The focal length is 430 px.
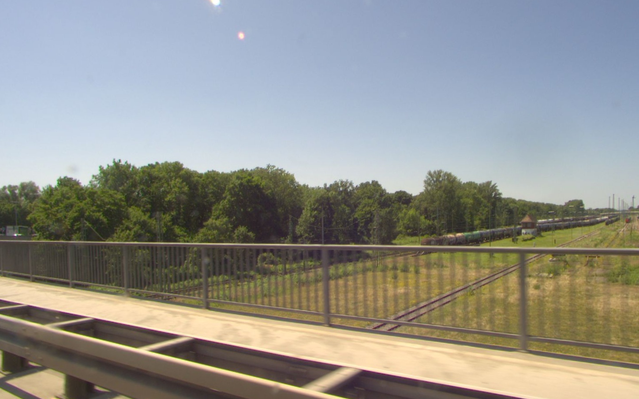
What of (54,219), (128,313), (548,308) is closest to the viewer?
(128,313)

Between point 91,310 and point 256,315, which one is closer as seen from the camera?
point 91,310

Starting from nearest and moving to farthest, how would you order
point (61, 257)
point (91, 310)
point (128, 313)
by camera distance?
point (128, 313), point (91, 310), point (61, 257)

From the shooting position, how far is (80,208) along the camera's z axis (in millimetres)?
78220

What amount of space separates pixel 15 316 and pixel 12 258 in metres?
9.61

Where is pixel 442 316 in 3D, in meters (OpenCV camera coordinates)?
(12.20, 11.09, 41.49)

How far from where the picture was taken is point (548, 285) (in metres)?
56.5

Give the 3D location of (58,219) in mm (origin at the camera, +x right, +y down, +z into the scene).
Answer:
(-43786, 3364, 75070)

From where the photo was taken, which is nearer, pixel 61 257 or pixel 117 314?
pixel 117 314

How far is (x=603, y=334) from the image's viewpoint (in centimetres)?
3307

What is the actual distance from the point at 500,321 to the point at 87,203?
244 ft

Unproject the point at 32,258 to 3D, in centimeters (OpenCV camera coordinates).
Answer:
(-725, 145, 1126)

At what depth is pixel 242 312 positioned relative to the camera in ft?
152

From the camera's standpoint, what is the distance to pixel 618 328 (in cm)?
3465

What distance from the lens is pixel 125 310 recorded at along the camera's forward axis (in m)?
7.01

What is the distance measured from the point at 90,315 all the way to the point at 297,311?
4006 cm

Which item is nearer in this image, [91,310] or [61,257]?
[91,310]

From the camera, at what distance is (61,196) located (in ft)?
269

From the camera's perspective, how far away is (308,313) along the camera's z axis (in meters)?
44.9

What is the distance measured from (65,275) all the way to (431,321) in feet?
114

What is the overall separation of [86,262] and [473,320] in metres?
35.9

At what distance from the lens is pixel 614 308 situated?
4201 cm

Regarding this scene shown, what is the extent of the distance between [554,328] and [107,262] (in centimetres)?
3765
